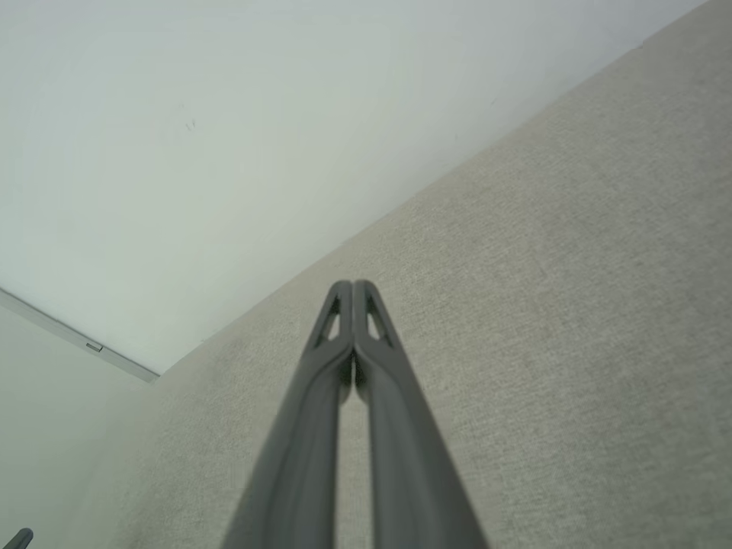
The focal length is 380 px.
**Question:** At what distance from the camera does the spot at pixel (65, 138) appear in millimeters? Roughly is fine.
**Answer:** Around 612 millimeters

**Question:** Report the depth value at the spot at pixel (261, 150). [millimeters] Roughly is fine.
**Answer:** Around 612 millimeters

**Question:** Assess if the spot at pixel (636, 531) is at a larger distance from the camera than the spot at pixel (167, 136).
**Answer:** Nope

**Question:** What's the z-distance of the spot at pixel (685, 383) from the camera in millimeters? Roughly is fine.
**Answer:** Around 167 millimeters

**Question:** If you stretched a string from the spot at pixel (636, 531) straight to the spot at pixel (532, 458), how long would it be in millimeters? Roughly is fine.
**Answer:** Around 48 millimeters

